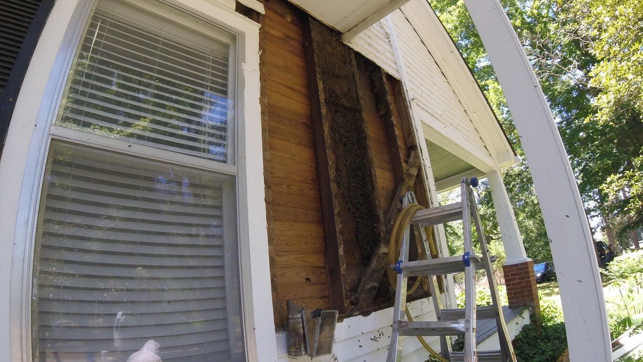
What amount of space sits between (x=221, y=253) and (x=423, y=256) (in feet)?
5.26

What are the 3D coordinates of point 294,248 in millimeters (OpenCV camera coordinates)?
(-145, 364, 2080)

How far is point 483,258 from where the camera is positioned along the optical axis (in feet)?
8.19

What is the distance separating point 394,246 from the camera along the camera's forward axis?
246 cm

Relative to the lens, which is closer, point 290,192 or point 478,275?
point 290,192

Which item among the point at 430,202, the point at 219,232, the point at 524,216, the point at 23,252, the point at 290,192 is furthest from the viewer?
the point at 524,216

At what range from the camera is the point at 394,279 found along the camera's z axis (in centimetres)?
245

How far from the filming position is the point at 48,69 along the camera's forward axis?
134 centimetres

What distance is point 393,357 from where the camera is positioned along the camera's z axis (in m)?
2.01

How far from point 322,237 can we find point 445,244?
142cm

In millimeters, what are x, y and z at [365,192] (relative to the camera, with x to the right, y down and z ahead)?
(298, 77, 2625)

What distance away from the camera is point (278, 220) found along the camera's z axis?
204 centimetres

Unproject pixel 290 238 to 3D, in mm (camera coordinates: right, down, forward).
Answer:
(-167, 310, 2070)

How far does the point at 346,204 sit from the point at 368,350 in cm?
86

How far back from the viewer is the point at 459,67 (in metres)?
5.33

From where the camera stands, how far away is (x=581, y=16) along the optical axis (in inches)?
388

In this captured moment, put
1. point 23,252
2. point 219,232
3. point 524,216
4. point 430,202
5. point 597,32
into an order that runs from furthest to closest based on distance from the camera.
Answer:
point 524,216 → point 597,32 → point 430,202 → point 219,232 → point 23,252

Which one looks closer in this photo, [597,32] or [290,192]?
[290,192]

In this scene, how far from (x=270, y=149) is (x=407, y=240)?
1.04 meters

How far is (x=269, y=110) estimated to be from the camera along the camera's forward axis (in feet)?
7.34

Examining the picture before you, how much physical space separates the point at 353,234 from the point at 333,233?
10.9 inches

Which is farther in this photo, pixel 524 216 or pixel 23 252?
pixel 524 216

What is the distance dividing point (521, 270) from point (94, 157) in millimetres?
5127
